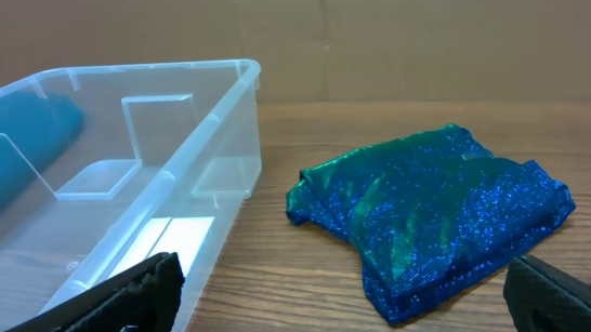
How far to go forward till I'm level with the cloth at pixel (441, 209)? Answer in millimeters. 188 millimeters.
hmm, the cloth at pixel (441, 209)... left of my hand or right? Right.
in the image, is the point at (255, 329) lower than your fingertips Yes.
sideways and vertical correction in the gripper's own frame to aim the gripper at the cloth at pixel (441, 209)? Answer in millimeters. Right: 85 millimeters and down: 110 millimeters.
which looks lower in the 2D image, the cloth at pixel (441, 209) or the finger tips The finger tips.
